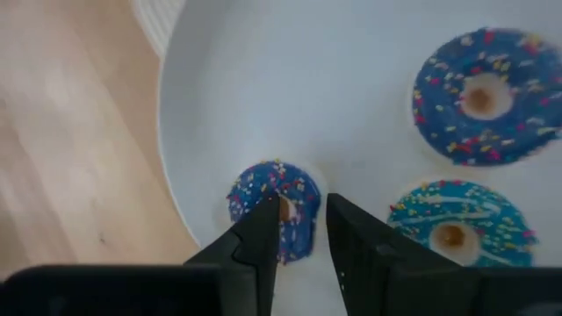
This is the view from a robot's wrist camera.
Seen from the wrist camera, the blue donut seen at 506,53 sits off the gripper axis vertically, at two inches up.
The blue donut seen at 506,53 appears at a camera distance of four inches.
The side of the gripper that the blue donut seen at 506,53 is on is the right.
The sideways and vertical offset from the gripper's axis to the blue-iced sprinkled donut seen at 445,201 is two inches right and zero inches up.
The displacement from the fingertips to the white plate seen at 287,71 in the end-effector frame is zero inches left, two inches up and two inches forward.
The camera is separated from the blue-iced sprinkled donut seen at 445,201 by four inches.
